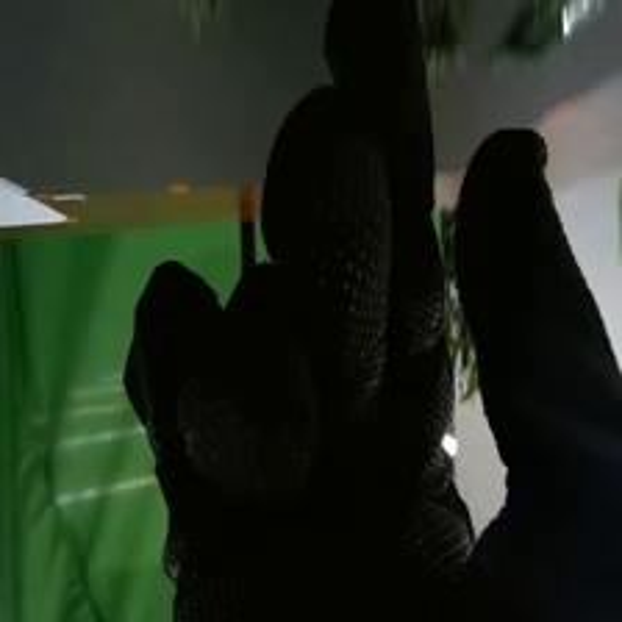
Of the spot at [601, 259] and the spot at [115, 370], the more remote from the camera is the spot at [601, 259].
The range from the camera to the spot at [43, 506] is 1083 mm.
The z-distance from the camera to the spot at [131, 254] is 1160 mm.
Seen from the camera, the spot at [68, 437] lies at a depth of 1110 mm.
